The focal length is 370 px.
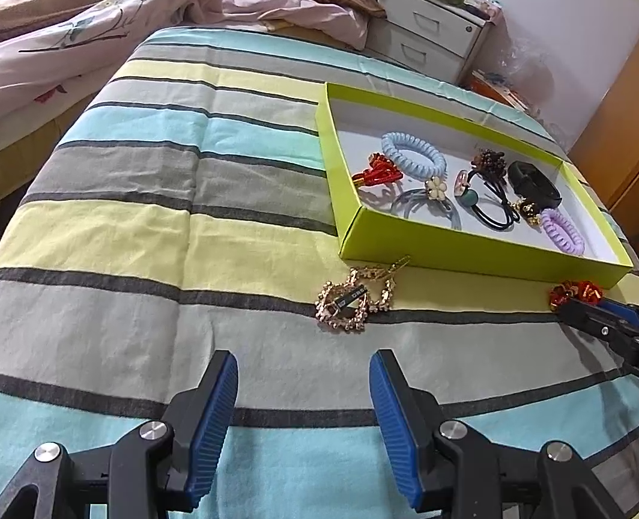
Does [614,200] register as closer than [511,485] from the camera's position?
No

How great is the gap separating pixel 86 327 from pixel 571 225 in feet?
1.240

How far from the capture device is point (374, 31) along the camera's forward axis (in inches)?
47.21

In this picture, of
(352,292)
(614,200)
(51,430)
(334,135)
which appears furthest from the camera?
(614,200)

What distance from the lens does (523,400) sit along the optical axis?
0.166 metres

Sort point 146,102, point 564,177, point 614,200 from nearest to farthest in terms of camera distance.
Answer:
1. point 146,102
2. point 564,177
3. point 614,200

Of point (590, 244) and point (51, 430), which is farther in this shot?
point (590, 244)

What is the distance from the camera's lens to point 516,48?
128.9 centimetres

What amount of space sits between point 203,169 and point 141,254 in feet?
0.236

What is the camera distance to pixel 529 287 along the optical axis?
226 millimetres

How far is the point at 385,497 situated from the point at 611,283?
281 mm

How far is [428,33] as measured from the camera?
43.85 inches

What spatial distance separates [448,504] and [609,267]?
0.890 feet

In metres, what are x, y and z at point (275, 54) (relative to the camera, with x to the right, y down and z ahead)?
(-0.046, -0.224, 0.357)

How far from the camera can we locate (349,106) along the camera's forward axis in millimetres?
277

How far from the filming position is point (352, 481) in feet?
0.396

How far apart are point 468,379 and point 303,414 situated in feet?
0.285

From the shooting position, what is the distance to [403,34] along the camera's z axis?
45.65 inches

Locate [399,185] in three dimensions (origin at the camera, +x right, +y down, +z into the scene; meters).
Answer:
(0.055, -0.051, 0.248)

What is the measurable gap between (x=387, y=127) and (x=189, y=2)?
0.626 m

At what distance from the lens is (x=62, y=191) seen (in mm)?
162

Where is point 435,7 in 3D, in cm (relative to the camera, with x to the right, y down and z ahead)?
(41.5, -88.6, 103.4)
